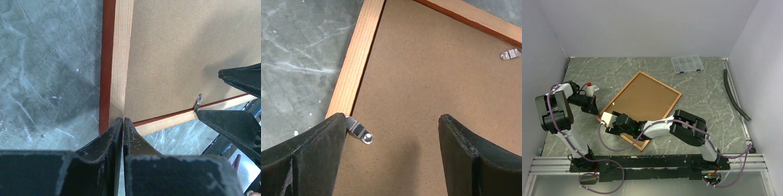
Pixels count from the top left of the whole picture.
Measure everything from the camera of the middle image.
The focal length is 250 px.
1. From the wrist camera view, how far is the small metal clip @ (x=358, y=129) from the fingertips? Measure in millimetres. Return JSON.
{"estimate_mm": 26}
